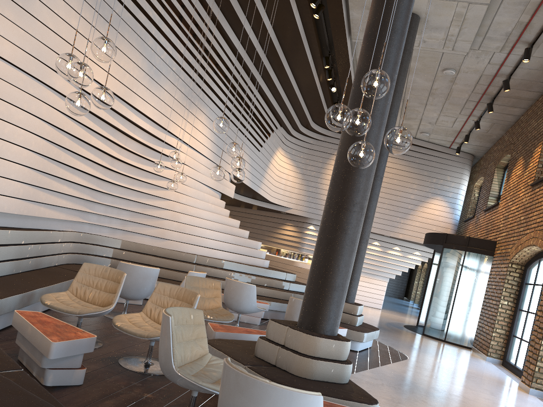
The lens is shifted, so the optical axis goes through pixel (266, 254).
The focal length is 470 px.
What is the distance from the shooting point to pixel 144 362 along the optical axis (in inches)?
173

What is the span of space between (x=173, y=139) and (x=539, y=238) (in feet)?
22.6

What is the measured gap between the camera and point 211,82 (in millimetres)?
9005

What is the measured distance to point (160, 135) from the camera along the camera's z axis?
769cm

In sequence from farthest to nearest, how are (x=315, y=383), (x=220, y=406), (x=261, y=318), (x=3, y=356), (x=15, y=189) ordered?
(x=261, y=318)
(x=15, y=189)
(x=315, y=383)
(x=3, y=356)
(x=220, y=406)

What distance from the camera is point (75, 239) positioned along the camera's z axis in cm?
750

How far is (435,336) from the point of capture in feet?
39.8

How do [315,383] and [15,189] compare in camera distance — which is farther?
[15,189]

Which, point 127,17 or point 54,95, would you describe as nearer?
point 54,95

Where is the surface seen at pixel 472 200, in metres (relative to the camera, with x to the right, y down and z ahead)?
(7.39, -1.91, 16.71)

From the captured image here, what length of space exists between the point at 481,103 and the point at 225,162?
6.76 m

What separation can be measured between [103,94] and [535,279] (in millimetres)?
9101

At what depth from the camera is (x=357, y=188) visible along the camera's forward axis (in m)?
4.08

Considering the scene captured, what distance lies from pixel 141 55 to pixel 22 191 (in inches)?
106

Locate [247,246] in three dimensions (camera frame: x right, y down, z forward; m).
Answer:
(-0.40, -0.17, 10.19)

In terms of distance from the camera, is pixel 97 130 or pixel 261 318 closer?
pixel 97 130

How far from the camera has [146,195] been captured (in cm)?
826

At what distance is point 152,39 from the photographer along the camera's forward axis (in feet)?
22.1

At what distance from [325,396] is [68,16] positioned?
4.75m

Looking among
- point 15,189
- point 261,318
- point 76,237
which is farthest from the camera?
point 261,318

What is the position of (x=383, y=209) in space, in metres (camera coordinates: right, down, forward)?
(4.11, -1.55, 16.34)

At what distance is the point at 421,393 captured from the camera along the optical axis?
229 inches

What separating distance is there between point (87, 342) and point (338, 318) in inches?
82.7
